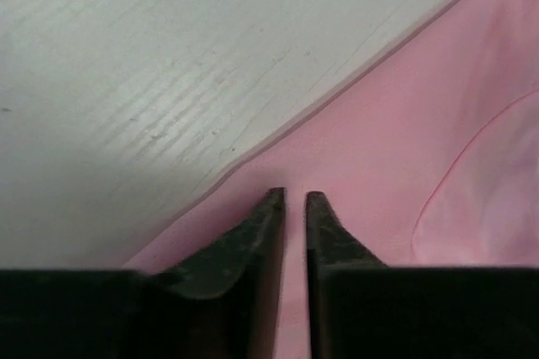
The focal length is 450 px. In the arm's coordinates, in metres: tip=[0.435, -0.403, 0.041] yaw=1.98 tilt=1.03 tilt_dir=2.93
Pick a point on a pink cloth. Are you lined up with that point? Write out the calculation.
Pink cloth: at (426, 158)
Where the gripper would land if lowered vertically: (278, 196)
Error right in the image ≈ 0.091 m
Error up in the image ≈ 0.005 m
Image right, in the arm's axes = (cos(yaw), sin(yaw)) = (cos(1.98), sin(1.98)) = (-0.398, 0.917)
Image up, in the arm's axes = (-sin(yaw), cos(yaw)) = (-0.917, -0.398)
Move = error right × image right + error up × image up = 0.091 × (-0.398, 0.917) + 0.005 × (-0.917, -0.398) = (-0.041, 0.081) m
Target = tip + move = (0.435, -0.403) + (-0.041, 0.081) = (0.394, -0.322) m
Length of the move = √((-0.041)² + 0.081²) = 0.091 m
Lined up (within 0.02 m)? 0.091 ≥ 0.02, so no
